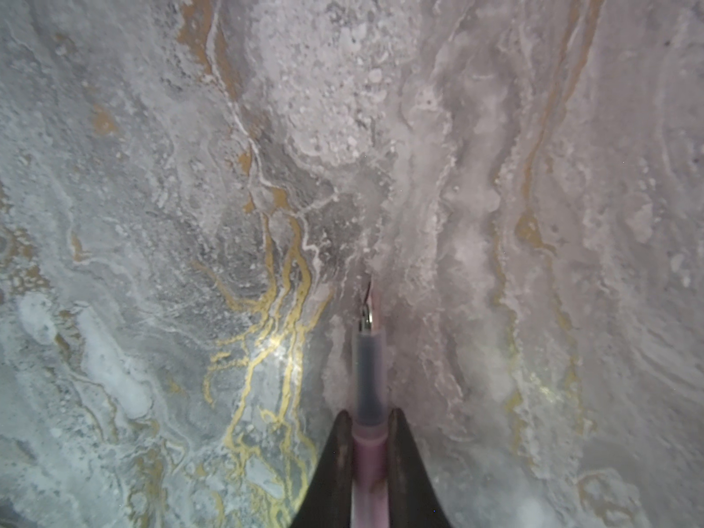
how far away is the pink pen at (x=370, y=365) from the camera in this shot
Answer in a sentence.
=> It's roughly 95 mm from the lens.
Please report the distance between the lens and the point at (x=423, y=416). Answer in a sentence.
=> The depth is 97 mm.
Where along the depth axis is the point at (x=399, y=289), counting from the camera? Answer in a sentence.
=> It's roughly 94 mm from the lens.
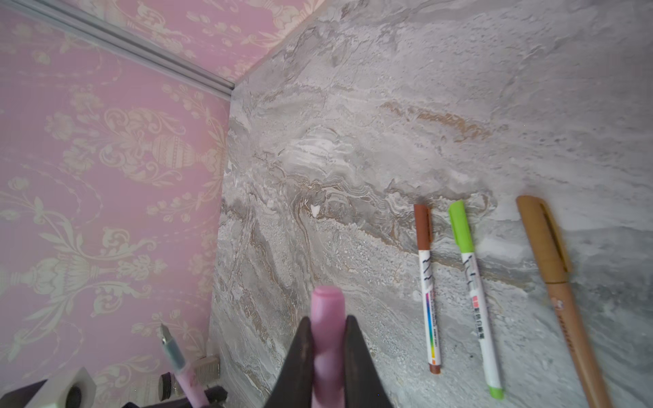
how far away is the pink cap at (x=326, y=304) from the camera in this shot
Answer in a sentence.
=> It's roughly 80 mm from the lens.
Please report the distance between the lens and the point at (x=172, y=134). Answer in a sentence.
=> The depth is 601 mm.
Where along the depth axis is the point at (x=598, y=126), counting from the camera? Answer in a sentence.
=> It's roughly 155 mm from the lens.
